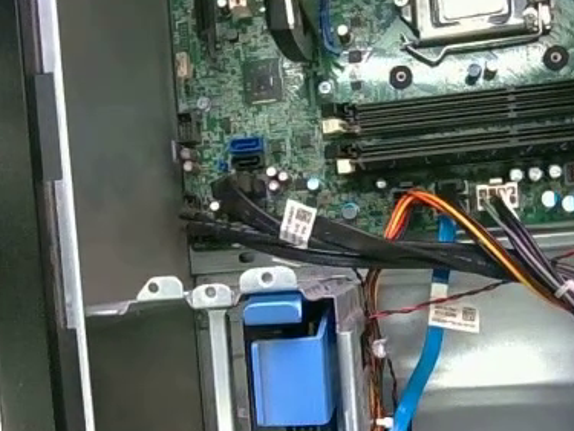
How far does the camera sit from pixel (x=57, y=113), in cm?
18.6 cm
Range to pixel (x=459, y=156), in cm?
29.2 cm
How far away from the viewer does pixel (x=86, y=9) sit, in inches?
9.8 in
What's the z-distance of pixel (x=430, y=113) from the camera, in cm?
30.6 cm
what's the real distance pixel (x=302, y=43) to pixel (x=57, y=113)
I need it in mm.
135 mm
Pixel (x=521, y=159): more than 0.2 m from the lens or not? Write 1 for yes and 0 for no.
1
